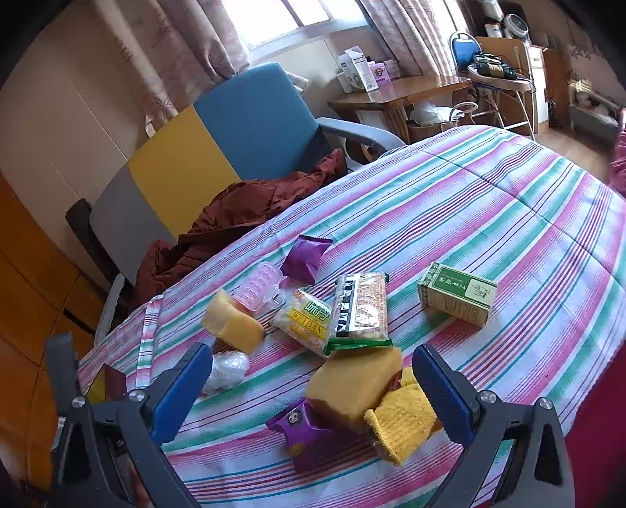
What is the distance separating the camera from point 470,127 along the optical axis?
1.270 feet

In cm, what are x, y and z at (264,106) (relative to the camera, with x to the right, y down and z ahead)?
(-17.7, -63.0, 73.9)

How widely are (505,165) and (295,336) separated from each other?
16.30 inches

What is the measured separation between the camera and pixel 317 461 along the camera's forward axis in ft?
0.526

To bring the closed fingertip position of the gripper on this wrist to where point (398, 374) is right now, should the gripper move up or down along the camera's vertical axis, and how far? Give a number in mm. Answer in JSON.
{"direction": "down", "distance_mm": 38}

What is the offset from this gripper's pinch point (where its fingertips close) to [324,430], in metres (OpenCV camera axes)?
(0.009, 0.083, 0.027)

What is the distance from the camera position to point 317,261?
1.005ft

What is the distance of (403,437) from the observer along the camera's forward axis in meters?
0.102

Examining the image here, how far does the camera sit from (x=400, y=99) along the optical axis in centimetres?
61.9

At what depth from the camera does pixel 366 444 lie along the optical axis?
15.7cm

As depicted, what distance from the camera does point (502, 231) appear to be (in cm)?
21.8

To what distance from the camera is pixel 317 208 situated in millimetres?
402

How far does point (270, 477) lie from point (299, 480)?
0.097 feet

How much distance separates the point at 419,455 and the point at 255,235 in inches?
16.32

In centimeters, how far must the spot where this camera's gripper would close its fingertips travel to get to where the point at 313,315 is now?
11.5

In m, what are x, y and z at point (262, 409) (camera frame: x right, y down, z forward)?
(-0.051, 0.140, 0.218)

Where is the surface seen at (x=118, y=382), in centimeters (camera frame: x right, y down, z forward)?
(-37.4, 21.1, 31.9)

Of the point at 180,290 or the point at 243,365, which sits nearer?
the point at 243,365

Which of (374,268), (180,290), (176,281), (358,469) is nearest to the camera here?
(358,469)

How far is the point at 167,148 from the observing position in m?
0.729

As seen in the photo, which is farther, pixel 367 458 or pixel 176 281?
pixel 176 281

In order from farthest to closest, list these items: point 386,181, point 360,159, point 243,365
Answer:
point 360,159 → point 386,181 → point 243,365

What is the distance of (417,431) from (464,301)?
4.53 inches

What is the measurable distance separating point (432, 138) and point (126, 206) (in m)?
1.122

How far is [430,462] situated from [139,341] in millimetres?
534

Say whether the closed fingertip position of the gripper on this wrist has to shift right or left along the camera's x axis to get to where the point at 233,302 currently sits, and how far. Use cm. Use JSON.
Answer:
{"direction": "left", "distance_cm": 9.6}
